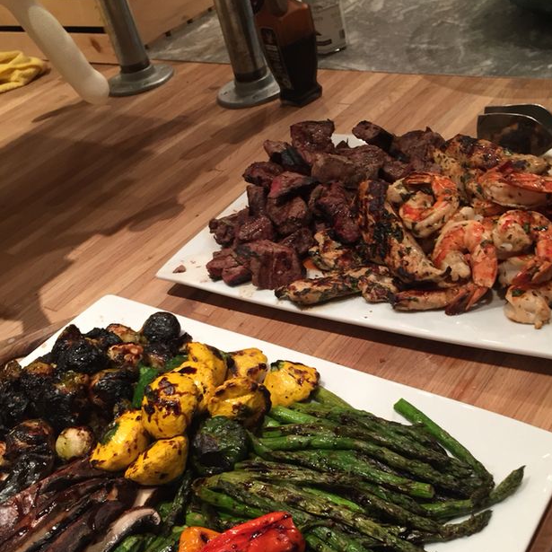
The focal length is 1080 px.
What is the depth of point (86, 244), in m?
1.085
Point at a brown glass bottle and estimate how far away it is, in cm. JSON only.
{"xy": [291, 45], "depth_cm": 116.8}
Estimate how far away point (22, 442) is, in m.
0.760
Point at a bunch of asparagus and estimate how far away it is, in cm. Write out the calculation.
Pixel: (362, 492)
Endpoints: (200, 478), (488, 519)
Size in pixels = sqrt((488 - 200)^2 + (519 - 478)^2) = 291 px
Actual size: about 18.2 cm
Distance from the camera = focal length * actual size / size in pixels = 1080 * 18.2 / 291 = 67.5 cm
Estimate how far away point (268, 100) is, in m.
1.280
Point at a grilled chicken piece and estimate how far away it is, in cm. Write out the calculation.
Pixel: (391, 238)
Endpoints: (358, 188), (422, 282)
Size in pixels = sqrt((422 - 358)^2 + (282 - 188)^2) = 114 px
Actual size: about 8.7 cm
Distance from the camera = focal length * actual size / size in pixels = 1080 * 8.7 / 114 = 82.4 cm
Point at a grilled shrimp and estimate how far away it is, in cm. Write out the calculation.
Pixel: (468, 256)
Endpoints: (452, 223), (484, 294)
Size in pixels = sqrt((484 - 452)^2 + (294 - 223)^2) = 78 px
Actual size: about 5.8 cm
Distance from the camera = focal length * actual size / size in pixels = 1080 * 5.8 / 78 = 80.3 cm
